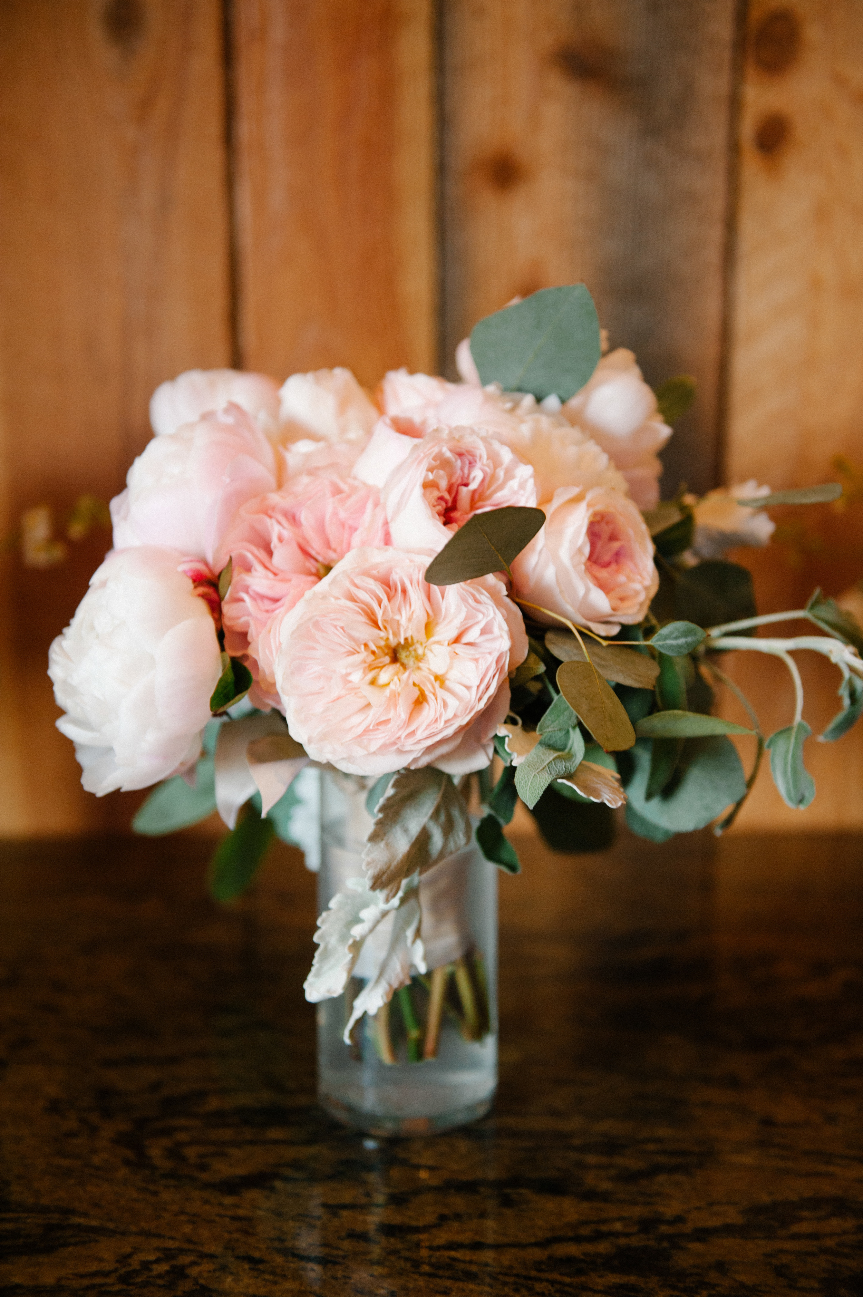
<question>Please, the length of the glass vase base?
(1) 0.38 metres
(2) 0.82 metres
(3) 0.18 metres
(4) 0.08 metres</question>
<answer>(4)</answer>
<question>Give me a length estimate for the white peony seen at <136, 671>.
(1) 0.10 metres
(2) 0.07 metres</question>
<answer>(1)</answer>
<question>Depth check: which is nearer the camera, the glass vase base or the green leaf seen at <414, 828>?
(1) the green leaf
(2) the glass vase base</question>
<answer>(1)</answer>
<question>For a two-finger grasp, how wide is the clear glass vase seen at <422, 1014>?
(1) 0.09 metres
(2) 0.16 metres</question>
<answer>(1)</answer>
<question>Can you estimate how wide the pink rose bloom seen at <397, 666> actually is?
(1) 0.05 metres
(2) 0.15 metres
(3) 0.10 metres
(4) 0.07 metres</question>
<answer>(3)</answer>
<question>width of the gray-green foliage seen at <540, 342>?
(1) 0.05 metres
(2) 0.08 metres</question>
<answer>(1)</answer>
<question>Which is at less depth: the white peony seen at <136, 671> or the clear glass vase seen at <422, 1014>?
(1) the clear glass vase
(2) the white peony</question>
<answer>(2)</answer>
